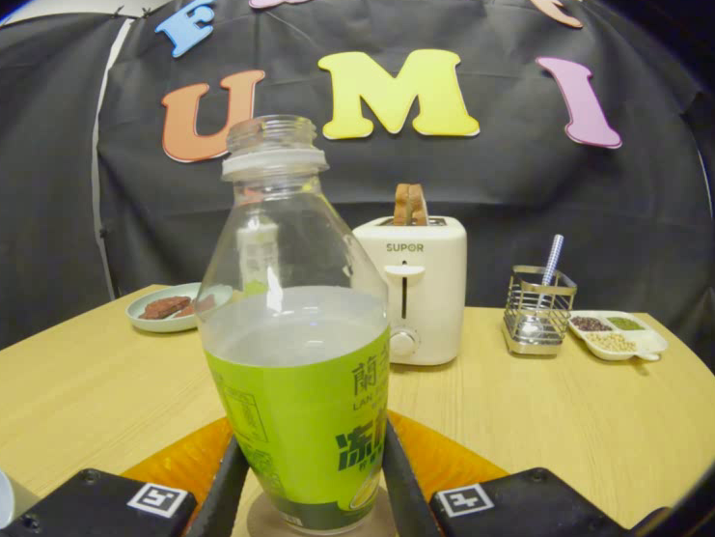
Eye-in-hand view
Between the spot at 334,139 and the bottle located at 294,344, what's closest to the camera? The bottle located at 294,344.
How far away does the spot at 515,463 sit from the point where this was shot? 17.5 cm.
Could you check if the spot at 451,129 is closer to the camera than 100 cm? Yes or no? Yes.
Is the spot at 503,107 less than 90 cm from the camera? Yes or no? Yes.
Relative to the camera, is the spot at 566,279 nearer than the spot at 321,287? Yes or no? No.
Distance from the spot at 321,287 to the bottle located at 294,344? 2.0 cm.
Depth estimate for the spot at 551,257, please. 38.9 cm.
